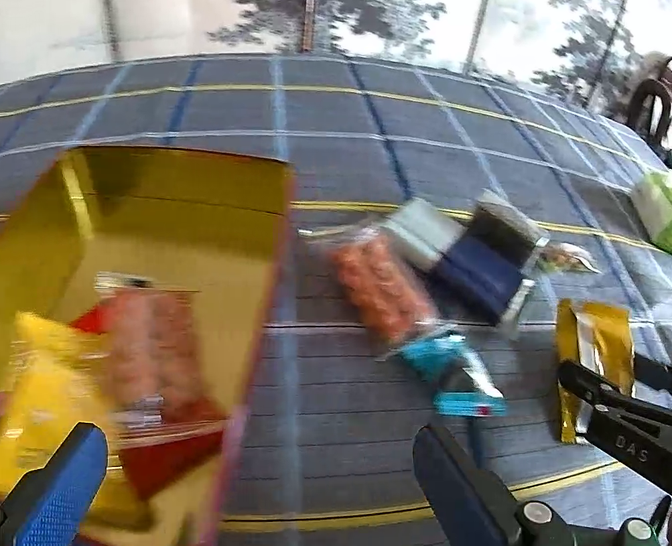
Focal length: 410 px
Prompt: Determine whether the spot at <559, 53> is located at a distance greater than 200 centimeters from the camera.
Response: No

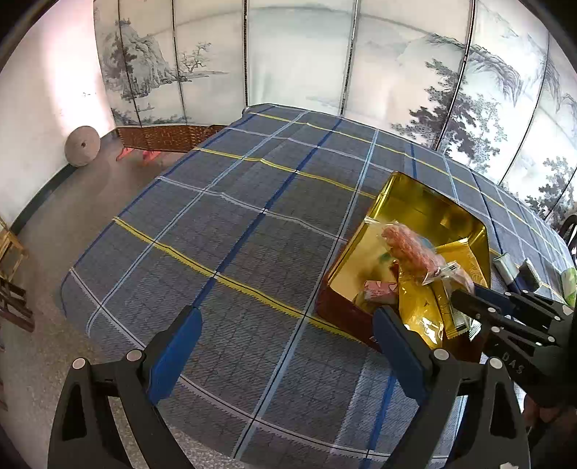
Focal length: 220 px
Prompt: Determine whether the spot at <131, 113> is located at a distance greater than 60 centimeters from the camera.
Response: Yes

